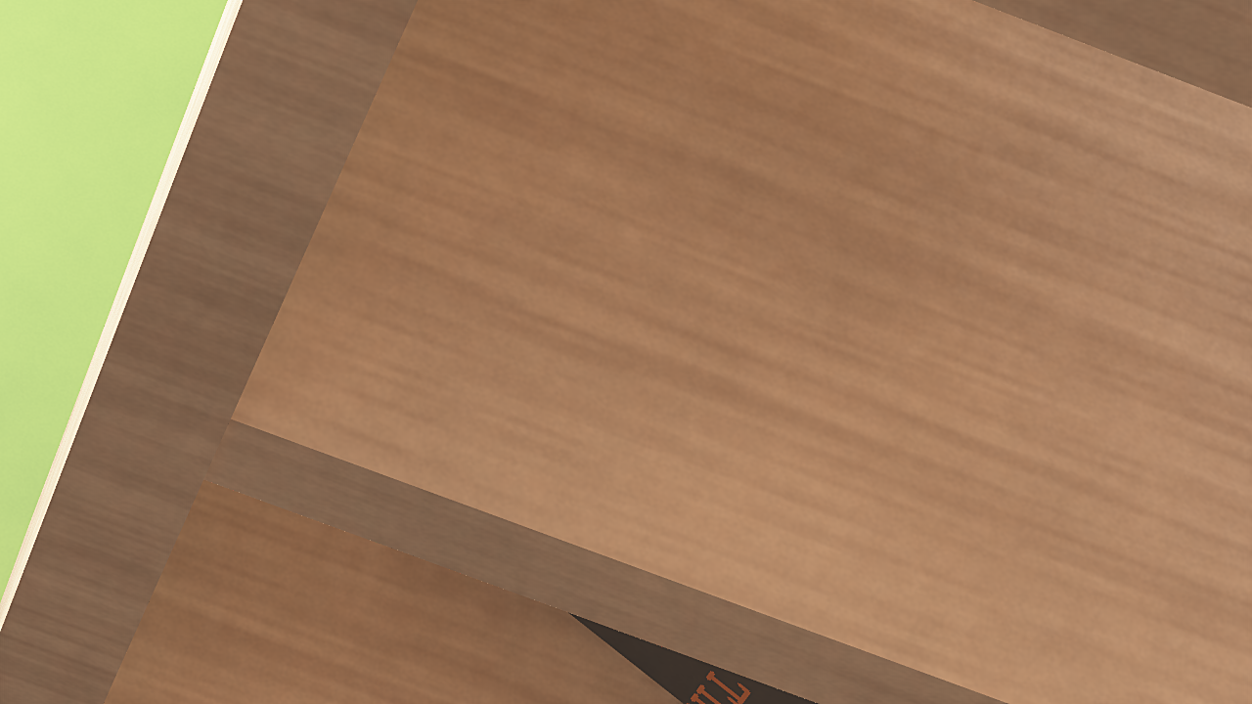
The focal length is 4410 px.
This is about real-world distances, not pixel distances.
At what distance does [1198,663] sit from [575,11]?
0.351 feet

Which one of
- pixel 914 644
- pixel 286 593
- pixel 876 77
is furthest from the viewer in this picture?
pixel 286 593

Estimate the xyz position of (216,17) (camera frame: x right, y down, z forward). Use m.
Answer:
(-0.094, -0.077, 1.011)

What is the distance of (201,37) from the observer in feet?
3.304

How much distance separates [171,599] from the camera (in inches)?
24.60

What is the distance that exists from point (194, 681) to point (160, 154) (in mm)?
383

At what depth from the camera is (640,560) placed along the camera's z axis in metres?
0.495

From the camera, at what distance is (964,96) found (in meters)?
0.538

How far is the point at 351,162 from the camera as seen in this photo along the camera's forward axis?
20.04 inches

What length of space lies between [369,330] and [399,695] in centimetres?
13.8

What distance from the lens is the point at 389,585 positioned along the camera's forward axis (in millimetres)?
636

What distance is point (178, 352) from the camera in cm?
47.9

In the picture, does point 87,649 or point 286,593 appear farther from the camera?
point 286,593

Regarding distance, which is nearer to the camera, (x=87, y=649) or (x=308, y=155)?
(x=308, y=155)

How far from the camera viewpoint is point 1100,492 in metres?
0.517

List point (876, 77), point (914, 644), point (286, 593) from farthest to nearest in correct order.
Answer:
1. point (286, 593)
2. point (876, 77)
3. point (914, 644)

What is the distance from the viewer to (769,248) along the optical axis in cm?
52.0

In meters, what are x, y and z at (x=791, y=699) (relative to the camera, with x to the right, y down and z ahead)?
(0.023, 0.049, 0.621)

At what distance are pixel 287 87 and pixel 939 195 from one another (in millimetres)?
121

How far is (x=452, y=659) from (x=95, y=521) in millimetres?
126

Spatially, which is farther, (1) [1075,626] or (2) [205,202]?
(1) [1075,626]

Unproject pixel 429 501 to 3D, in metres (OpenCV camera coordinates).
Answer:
(-0.022, 0.017, 0.493)

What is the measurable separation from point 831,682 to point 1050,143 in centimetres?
7.7
